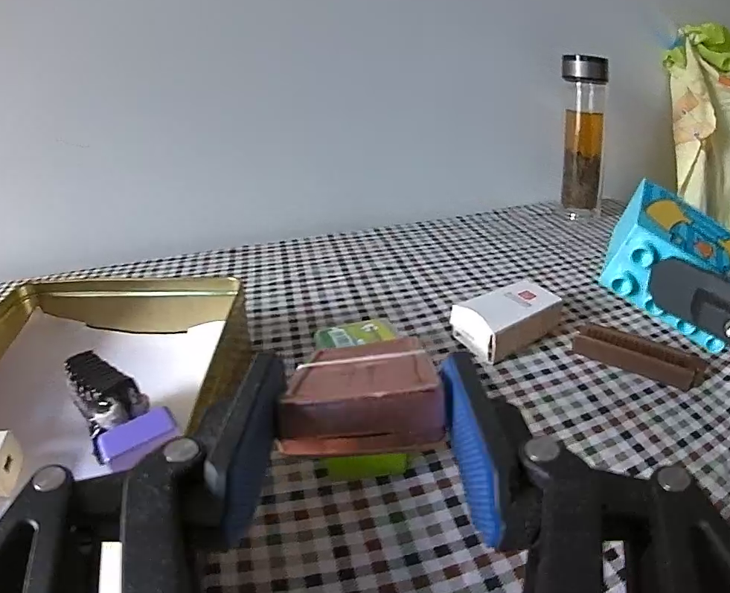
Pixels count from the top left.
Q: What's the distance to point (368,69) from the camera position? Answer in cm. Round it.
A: 45
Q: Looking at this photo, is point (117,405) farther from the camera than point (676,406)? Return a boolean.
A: false
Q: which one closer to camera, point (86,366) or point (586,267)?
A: point (86,366)
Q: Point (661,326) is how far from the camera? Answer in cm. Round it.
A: 31
